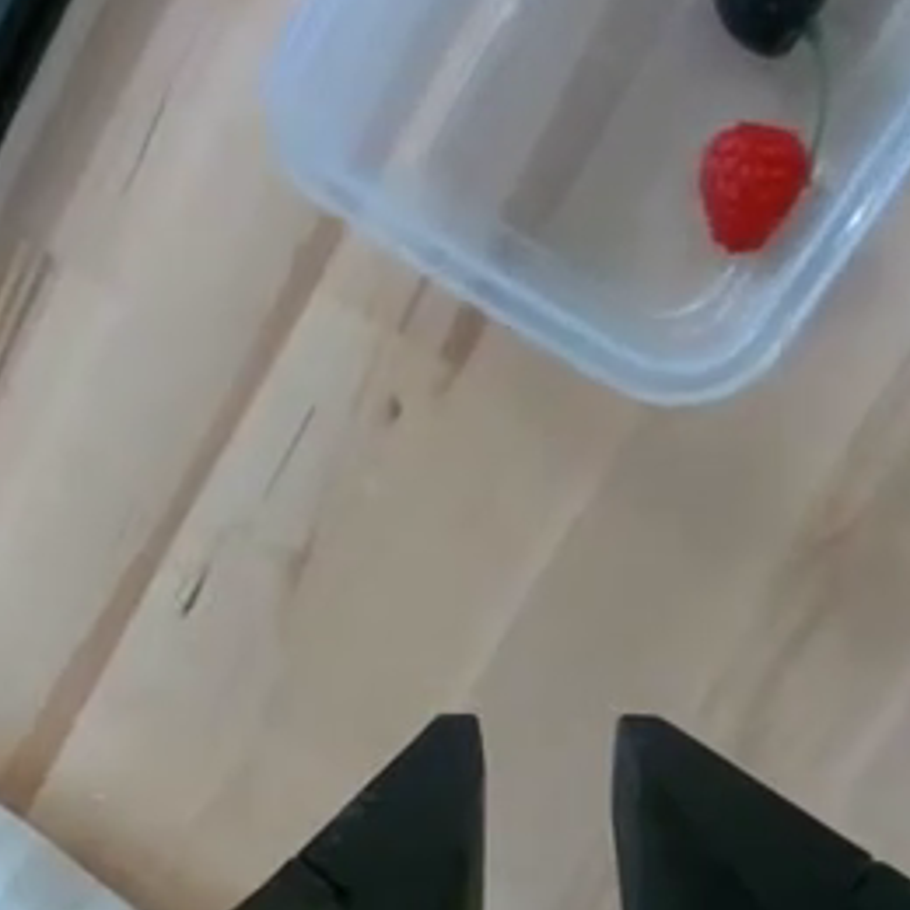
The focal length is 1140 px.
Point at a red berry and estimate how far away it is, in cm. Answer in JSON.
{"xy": [754, 180], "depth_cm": 26.0}
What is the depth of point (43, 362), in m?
0.301
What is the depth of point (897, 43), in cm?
26.0
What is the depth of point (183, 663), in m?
0.299
